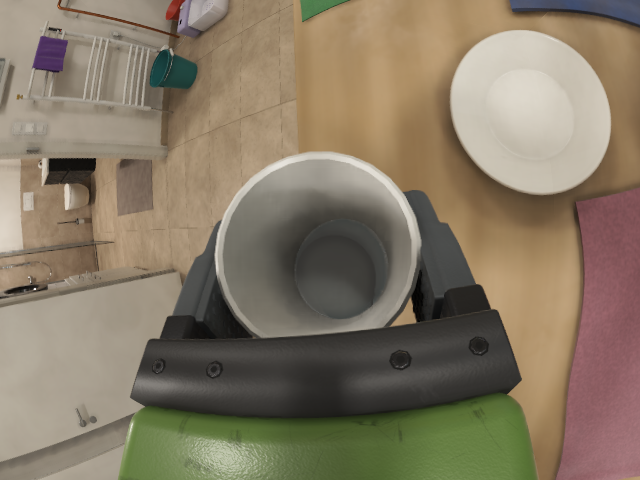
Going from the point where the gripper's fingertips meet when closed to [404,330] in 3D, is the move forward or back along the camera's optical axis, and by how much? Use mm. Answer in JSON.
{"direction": "back", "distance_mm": 68}

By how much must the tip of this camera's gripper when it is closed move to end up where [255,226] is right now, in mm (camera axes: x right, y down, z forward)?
(-28, -5, -10)

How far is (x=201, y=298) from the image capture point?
9.2 centimetres

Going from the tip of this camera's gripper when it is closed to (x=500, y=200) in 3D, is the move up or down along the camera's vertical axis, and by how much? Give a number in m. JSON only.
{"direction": "up", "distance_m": 0.026}

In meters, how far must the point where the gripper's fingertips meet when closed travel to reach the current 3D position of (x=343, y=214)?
0.028

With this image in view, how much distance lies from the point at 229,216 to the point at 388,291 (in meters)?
0.072

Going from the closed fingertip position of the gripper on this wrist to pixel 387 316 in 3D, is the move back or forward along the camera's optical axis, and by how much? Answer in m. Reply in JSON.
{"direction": "back", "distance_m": 0.044}

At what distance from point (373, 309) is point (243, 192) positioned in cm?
7.8

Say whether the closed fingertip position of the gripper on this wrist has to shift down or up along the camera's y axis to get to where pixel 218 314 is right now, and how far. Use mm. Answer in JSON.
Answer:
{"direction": "down", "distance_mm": 26}

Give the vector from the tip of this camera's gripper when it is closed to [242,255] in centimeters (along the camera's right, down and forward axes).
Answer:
(-3.2, 0.7, -1.6)

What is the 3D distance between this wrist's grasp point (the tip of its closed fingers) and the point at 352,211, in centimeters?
2.4

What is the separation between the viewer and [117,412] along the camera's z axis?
141.0cm

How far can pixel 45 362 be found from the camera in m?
1.115

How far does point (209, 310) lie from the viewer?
0.090 m

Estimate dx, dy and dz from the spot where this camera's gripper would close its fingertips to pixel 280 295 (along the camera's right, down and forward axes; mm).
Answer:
(-21, 28, 14)

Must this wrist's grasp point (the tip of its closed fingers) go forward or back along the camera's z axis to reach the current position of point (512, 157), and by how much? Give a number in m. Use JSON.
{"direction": "forward", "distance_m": 0.027}

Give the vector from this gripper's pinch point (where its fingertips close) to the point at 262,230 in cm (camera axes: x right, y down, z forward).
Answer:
(-2.7, -0.3, -0.3)

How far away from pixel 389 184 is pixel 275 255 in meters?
0.075

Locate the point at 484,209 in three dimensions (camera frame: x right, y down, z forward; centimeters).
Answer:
(11.2, -2.1, 18.3)

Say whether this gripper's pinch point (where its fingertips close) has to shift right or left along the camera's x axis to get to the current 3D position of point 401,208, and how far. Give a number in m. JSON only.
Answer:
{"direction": "right", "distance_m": 0.025}
